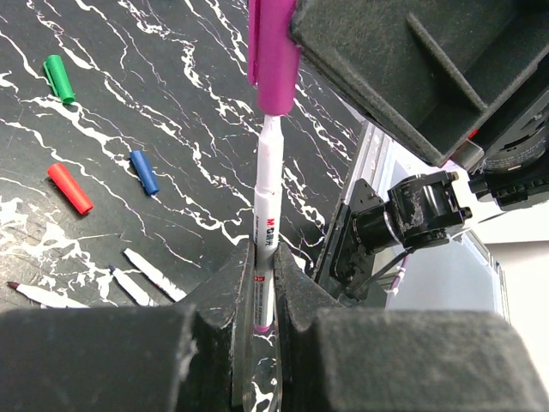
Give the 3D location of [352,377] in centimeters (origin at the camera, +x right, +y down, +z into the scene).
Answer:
(0.8, 1.6, 3.1)

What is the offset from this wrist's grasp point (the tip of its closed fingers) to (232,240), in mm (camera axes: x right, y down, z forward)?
(-36, 15, 204)

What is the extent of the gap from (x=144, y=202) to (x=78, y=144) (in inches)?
2.85

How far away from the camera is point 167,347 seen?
3.8cm

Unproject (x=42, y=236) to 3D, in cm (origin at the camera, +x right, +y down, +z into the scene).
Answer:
(-16.6, 2.1, 24.4)

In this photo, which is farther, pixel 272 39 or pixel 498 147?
pixel 498 147

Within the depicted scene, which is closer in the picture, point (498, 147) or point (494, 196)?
point (498, 147)

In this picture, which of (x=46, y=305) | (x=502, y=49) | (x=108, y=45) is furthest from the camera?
(x=108, y=45)

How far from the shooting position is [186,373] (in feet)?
0.137

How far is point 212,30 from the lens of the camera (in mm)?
453

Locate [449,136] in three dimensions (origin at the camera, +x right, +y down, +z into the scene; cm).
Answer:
(6.5, -2.5, 11.9)

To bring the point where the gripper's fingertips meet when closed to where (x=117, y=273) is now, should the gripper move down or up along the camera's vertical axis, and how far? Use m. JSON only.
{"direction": "down", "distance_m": 0.033}

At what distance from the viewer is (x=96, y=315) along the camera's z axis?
3.4 cm

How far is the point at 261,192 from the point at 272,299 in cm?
5.8

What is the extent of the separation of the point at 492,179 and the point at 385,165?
1.367 ft

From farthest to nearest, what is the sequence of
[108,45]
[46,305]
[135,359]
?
[108,45]
[46,305]
[135,359]

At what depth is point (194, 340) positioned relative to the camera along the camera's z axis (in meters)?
0.044

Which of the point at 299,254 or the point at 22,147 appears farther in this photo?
the point at 299,254

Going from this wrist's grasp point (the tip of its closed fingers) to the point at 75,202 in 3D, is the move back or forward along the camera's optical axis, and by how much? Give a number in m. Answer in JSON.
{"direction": "forward", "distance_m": 0.108}

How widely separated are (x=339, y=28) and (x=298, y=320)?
0.228ft

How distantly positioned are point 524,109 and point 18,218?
0.988 feet

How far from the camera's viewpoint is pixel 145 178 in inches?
11.99

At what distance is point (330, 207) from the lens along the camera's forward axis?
1.588 ft

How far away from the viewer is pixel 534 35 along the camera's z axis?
10.9 centimetres

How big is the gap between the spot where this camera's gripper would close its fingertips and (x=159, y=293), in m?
0.171

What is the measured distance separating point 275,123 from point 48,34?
12.25 inches

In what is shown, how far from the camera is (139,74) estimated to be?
35.0cm
